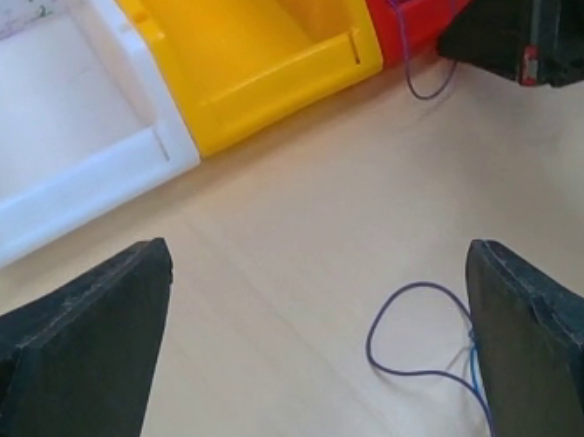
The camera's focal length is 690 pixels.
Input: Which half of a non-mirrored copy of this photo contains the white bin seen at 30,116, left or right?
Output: left
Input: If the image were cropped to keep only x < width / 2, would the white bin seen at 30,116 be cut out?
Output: no
